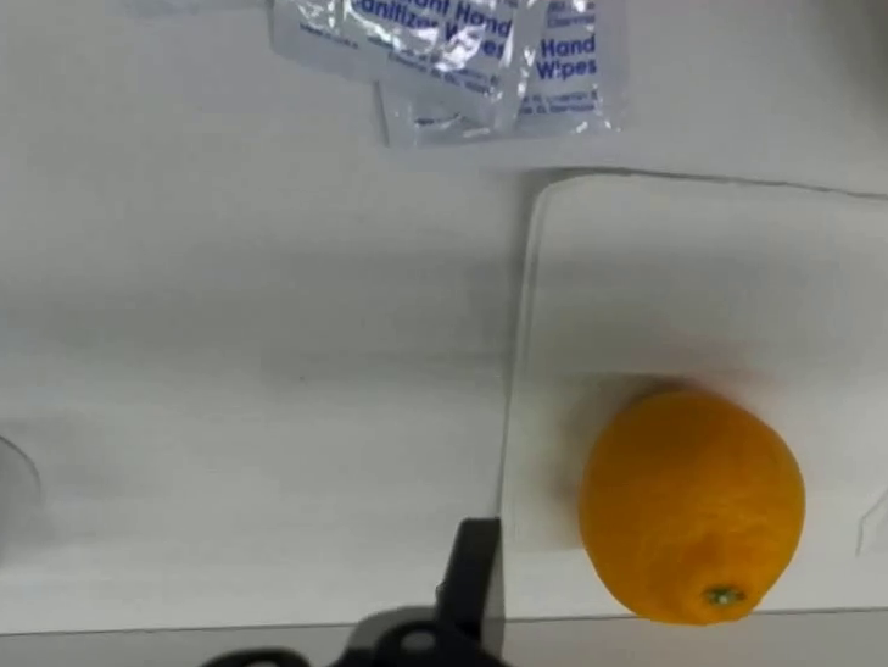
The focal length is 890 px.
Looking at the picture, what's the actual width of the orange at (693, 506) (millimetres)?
61 mm.
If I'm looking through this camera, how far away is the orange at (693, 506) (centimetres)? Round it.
22 cm.
